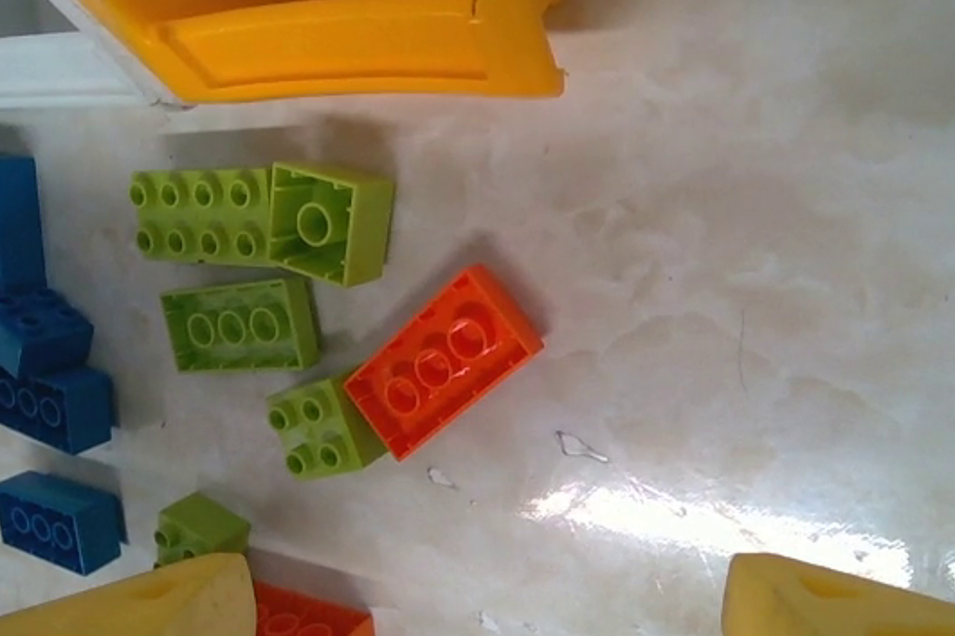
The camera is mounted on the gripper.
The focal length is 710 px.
how wide is one of the loose legos, more than 80 millimetres? (Y/N)
Answer: N
Could you check which is nearer to the camera, the loose legos or the orange bin?
Answer: The orange bin
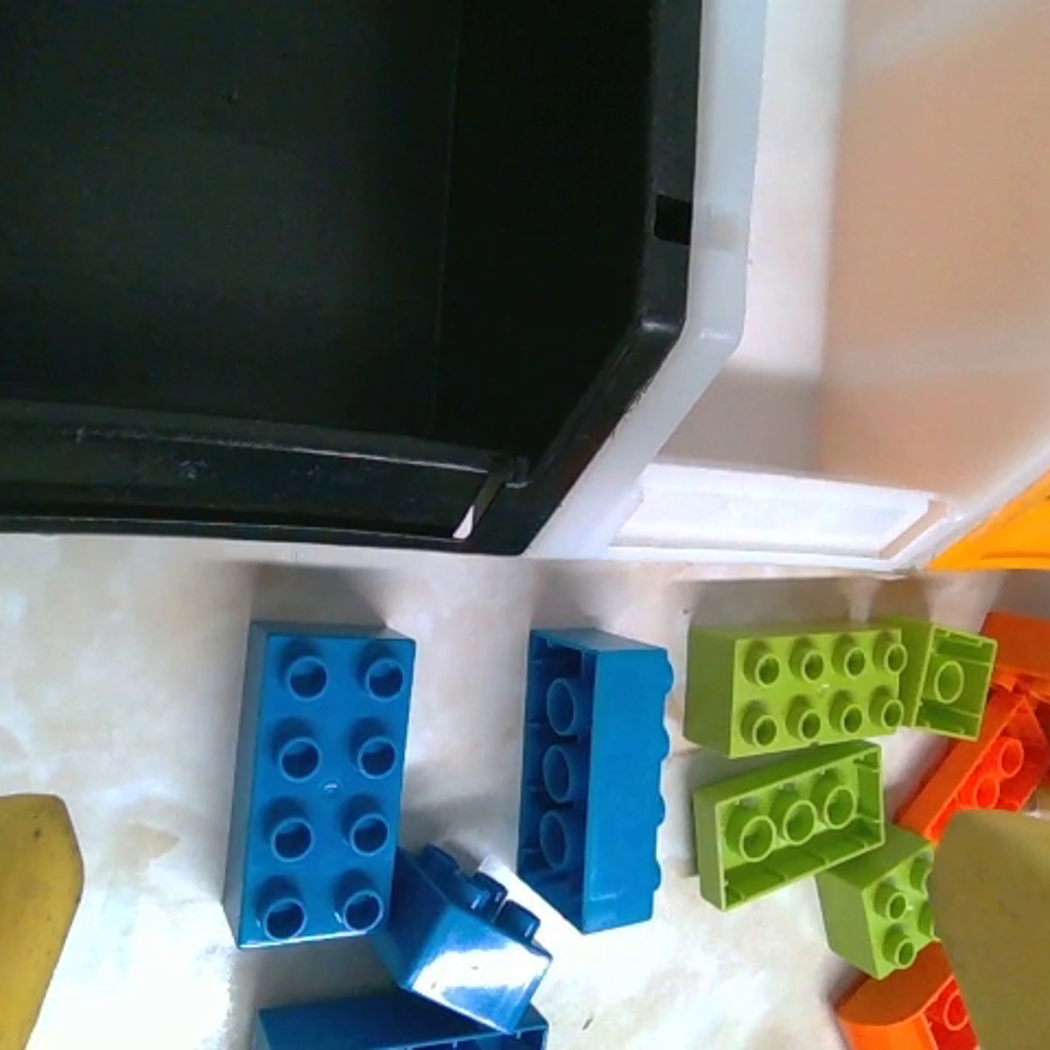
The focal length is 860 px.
how wide is the flat blue lego, more than 48 millimetres? (Y/N)
Answer: N
Could you check which is nearer to the camera, the flat blue lego or the black container near (208,471)?
Answer: The black container
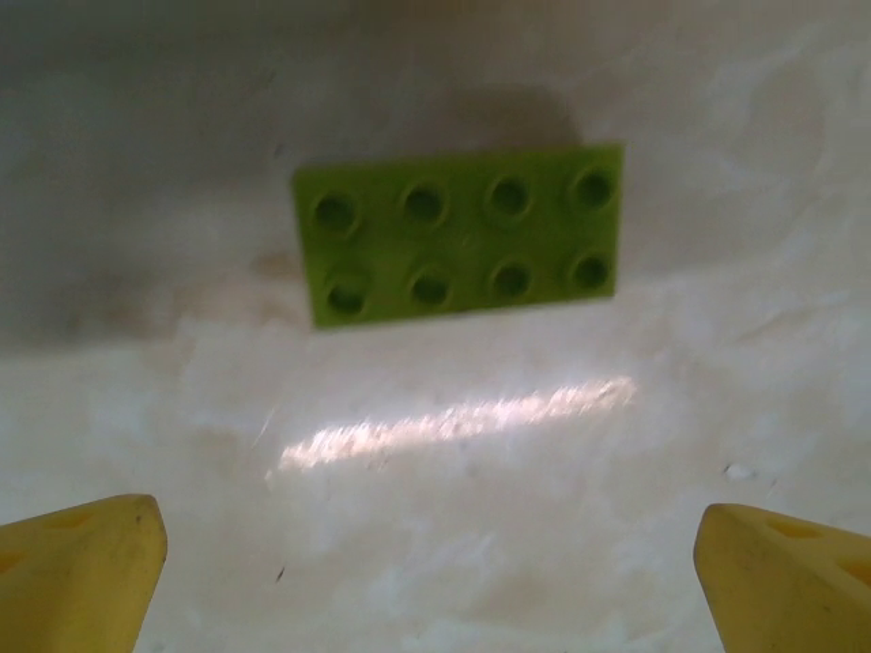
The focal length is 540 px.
how wide is the lime green lego, more than 10 millimetres? (Y/N)
Answer: Y
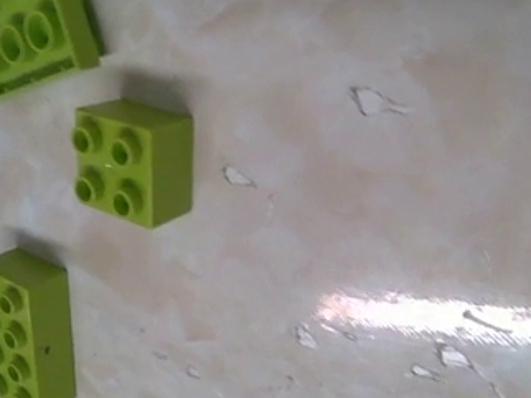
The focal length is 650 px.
how wide is one of the lime green bricks, more than 20 millimetres? (Y/N)
Answer: Y
